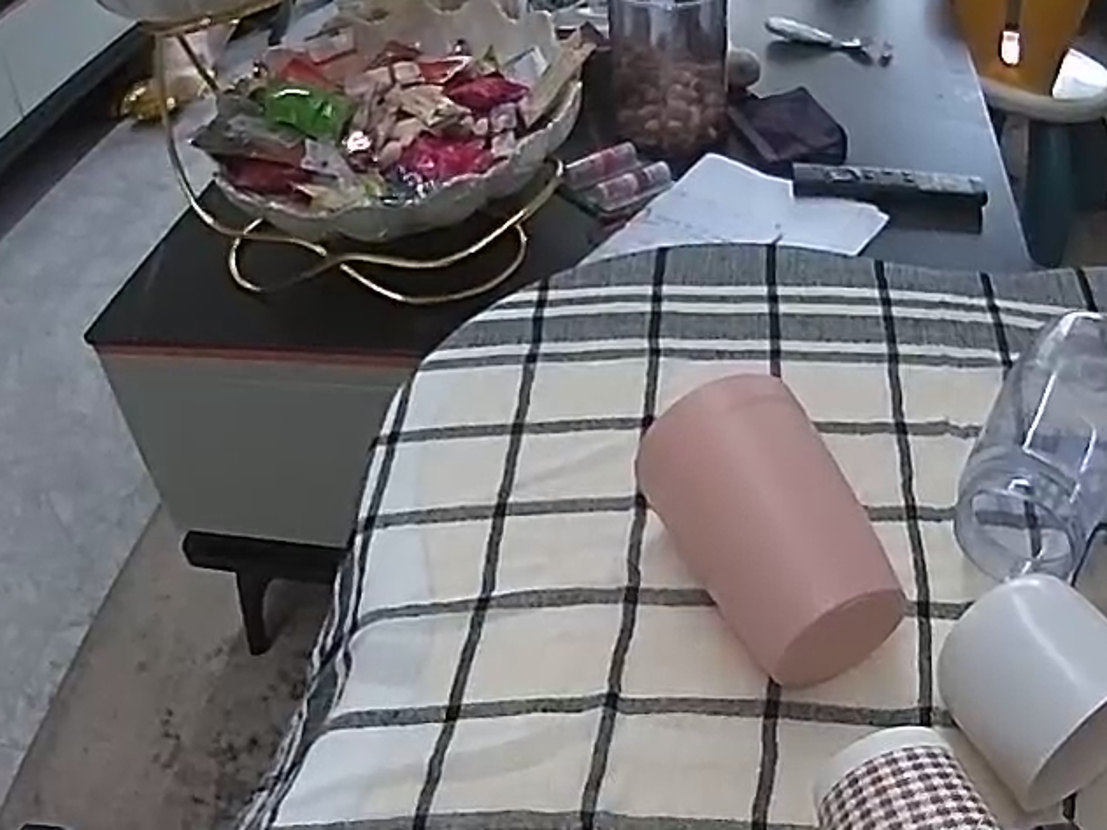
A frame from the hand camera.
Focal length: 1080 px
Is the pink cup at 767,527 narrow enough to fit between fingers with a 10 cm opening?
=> yes
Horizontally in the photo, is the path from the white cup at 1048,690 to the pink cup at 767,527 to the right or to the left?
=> left
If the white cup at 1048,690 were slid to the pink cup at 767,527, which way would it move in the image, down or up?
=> up
